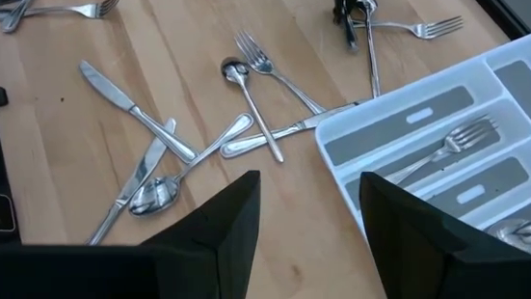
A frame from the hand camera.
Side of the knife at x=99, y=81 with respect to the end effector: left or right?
Left.

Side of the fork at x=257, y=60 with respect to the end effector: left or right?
Left.

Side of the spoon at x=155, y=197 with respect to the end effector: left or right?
Left.

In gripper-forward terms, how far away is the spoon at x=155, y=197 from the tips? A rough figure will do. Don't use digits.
Twenty centimetres.

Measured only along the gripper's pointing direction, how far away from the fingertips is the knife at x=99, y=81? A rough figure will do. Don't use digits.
Thirty-one centimetres.

